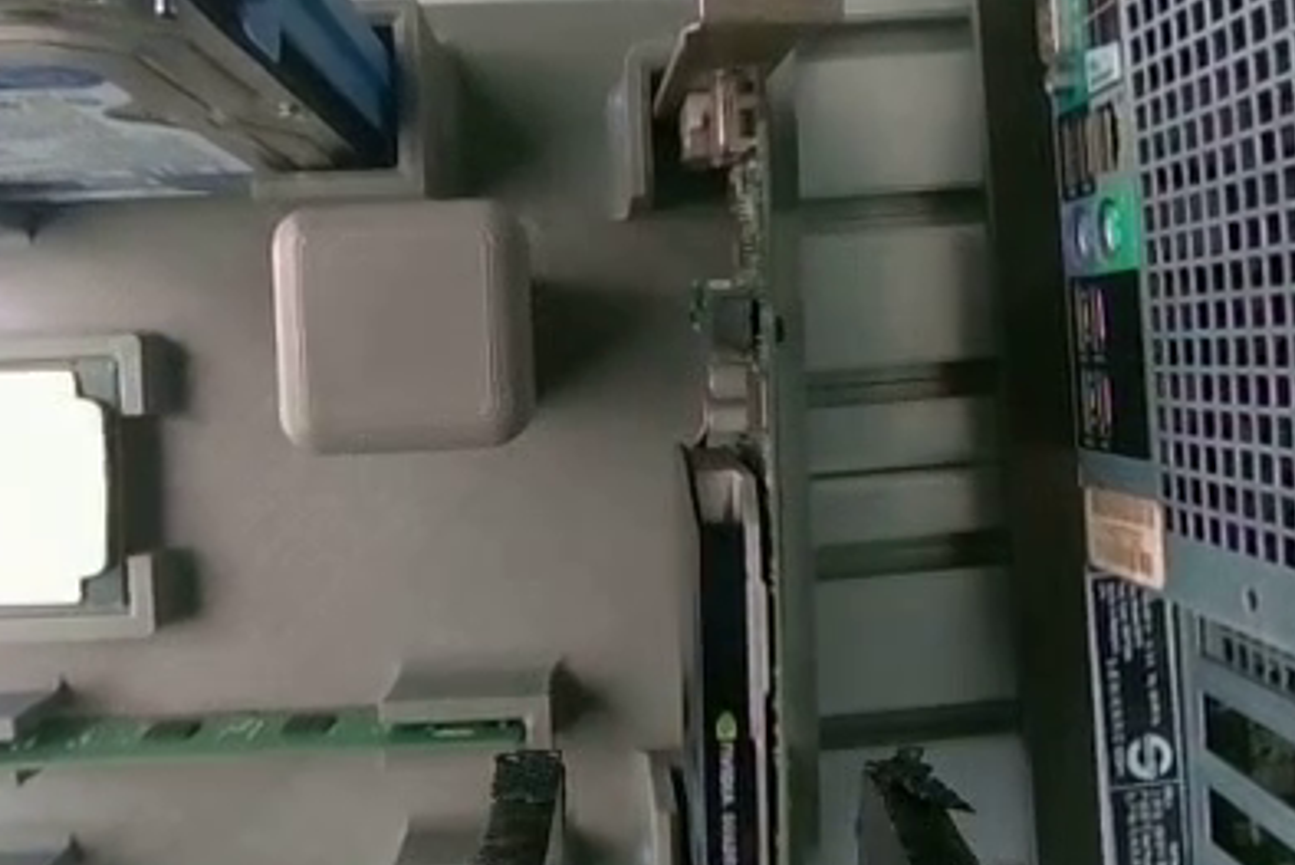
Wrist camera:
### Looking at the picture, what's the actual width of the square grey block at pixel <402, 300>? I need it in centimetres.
2.9 centimetres

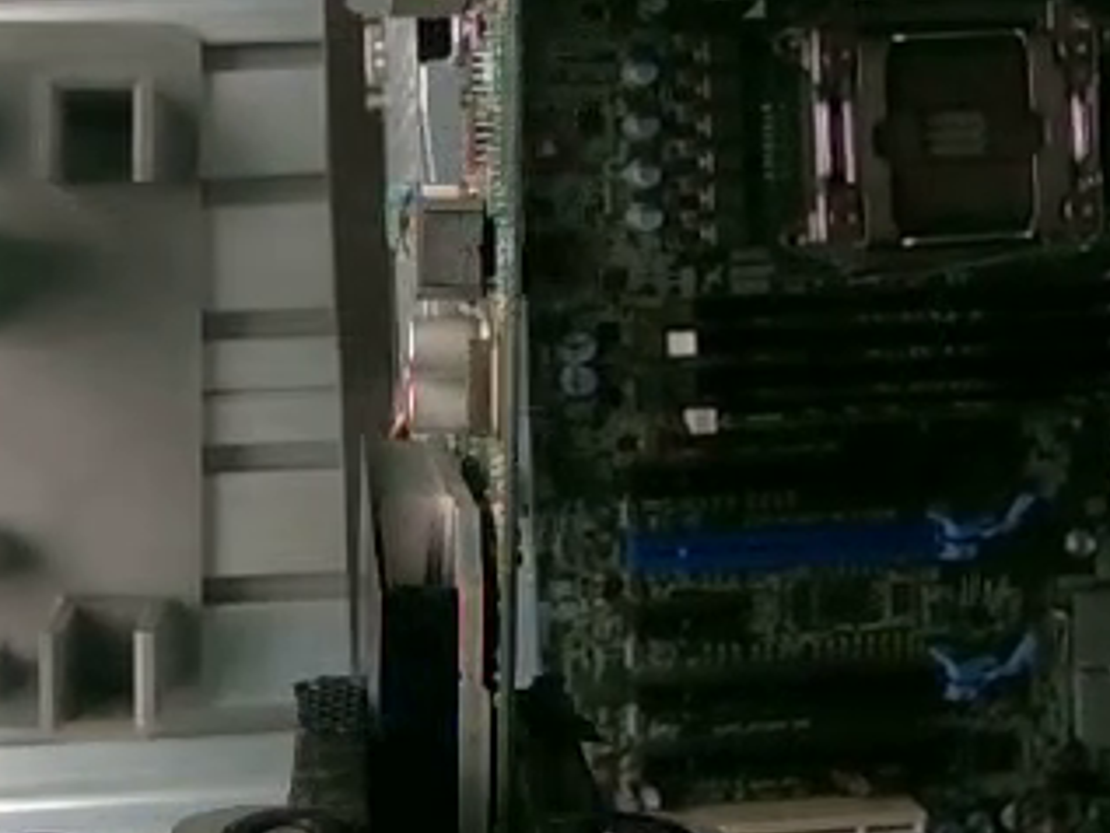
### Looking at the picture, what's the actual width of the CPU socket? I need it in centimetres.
8.6 centimetres

